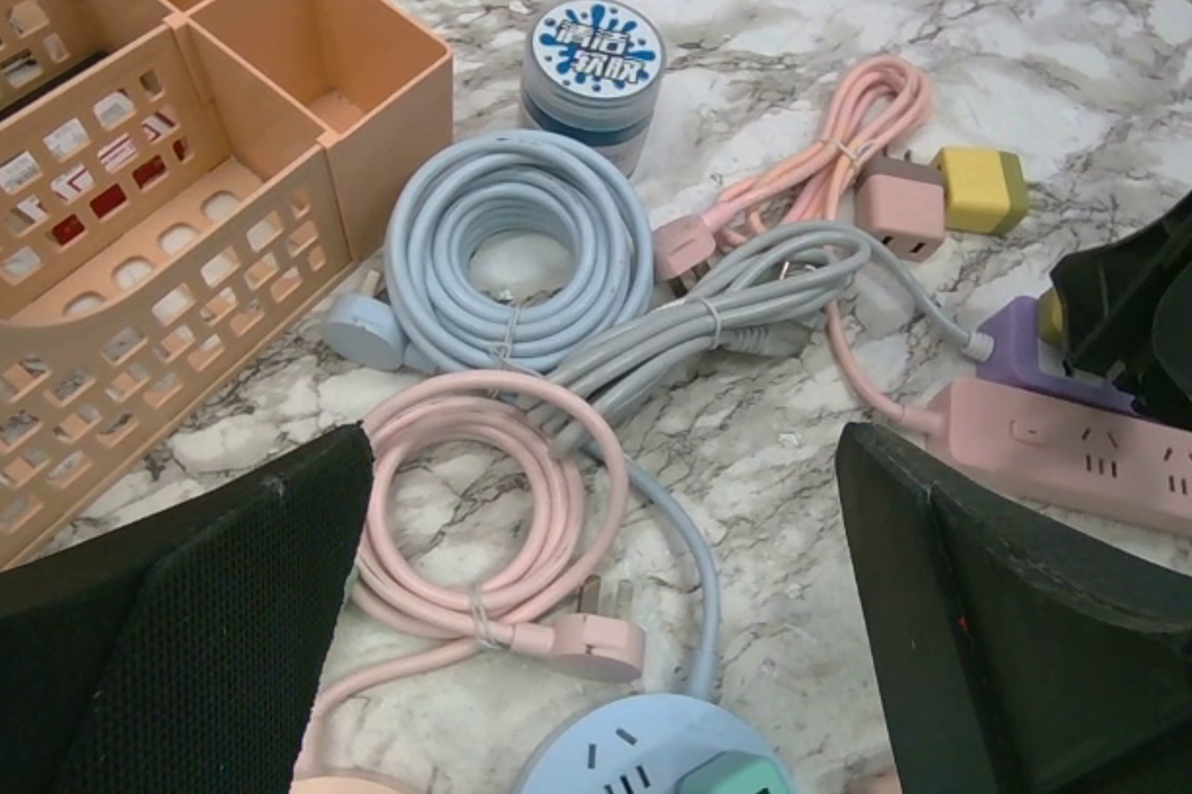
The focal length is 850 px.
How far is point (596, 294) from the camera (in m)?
0.357
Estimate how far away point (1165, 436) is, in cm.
39.6
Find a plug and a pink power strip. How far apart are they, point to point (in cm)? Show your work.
Plug: at (984, 180), depth ≈ 44.7 cm
Pink power strip: at (1052, 452), depth ≈ 38.2 cm
Offset across the image ≈ 13.6 cm
Depth offset = 44.7 - 38.2 = 6.5 cm
Distance = √(offset across the image² + depth offset²) = √(13.6² + 6.5²) = 15.1 cm
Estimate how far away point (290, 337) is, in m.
0.365
